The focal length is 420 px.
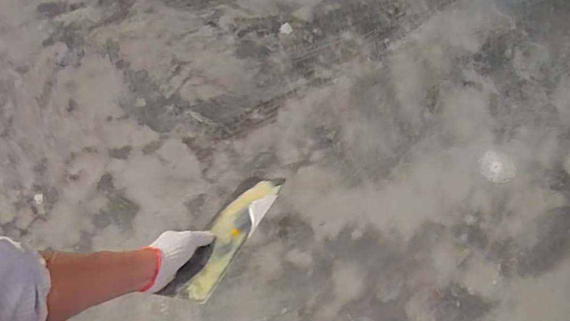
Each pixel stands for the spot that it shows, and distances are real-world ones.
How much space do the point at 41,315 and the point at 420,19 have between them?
6.746 feet

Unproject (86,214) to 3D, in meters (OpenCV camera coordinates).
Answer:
(-0.750, 0.204, 1.588)

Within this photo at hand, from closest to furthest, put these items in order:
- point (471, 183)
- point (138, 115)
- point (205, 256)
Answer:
point (205, 256), point (471, 183), point (138, 115)

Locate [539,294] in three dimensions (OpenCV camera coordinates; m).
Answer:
(0.853, 0.448, 1.406)

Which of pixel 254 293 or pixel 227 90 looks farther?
pixel 227 90

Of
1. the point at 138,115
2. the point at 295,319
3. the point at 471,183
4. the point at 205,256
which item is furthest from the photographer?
the point at 138,115

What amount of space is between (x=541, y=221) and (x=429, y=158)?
0.45 metres

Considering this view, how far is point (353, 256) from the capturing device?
149.2cm

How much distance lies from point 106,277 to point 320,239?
1.05 metres

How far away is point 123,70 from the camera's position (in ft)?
6.27

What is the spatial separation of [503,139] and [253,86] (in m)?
1.07

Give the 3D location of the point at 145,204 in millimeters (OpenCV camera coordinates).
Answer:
(-532, 167, 1598)

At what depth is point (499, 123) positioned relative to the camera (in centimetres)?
174.2

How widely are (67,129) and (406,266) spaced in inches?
59.95

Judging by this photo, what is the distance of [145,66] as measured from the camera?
6.204 ft

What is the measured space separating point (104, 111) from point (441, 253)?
1556mm

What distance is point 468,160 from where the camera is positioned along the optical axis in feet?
5.39

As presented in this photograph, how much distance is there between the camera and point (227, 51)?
6.457 feet

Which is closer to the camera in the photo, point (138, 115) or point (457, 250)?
point (457, 250)

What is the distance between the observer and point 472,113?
5.798 feet

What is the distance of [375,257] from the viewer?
4.857ft

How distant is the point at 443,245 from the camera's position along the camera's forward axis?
1.48 metres
